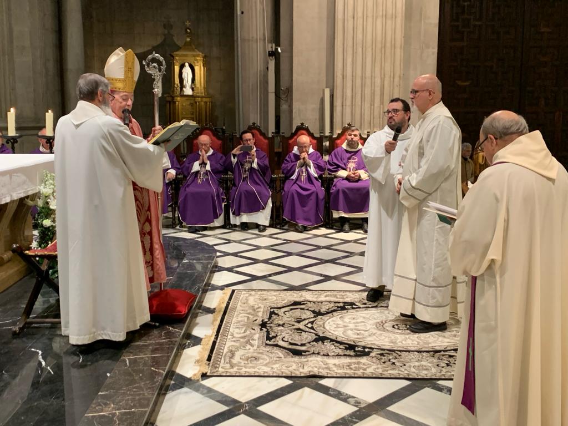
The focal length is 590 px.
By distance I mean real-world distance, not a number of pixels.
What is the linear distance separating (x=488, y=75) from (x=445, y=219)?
8.18 meters

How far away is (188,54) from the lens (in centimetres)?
1212

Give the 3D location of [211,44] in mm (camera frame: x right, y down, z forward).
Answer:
(-1637, -3791, 13219)

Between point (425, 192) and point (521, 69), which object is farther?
point (521, 69)

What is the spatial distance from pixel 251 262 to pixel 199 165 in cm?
238

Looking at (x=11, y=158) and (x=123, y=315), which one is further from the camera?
(x=11, y=158)

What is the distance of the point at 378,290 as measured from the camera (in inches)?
194

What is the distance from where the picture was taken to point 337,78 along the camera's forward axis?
9.43 metres

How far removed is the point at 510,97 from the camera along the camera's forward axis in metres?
10.2

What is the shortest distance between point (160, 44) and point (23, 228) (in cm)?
896

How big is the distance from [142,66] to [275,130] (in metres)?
4.41

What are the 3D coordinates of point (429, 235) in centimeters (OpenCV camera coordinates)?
(98, 15, 400)

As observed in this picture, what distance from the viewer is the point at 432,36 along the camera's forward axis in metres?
9.55

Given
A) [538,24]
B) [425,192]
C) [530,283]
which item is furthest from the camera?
[538,24]

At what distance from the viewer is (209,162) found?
8297mm

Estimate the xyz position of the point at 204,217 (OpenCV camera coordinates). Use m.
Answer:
(-1.08, 0.06, 8.05)

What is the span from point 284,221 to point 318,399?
553 centimetres

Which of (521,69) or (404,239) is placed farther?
(521,69)

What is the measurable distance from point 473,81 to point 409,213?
6686 mm

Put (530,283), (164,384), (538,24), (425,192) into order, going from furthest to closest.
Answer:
(538,24), (425,192), (164,384), (530,283)

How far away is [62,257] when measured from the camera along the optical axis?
3432mm

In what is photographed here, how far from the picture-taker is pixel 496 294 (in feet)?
7.87

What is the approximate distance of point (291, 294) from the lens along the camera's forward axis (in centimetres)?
510
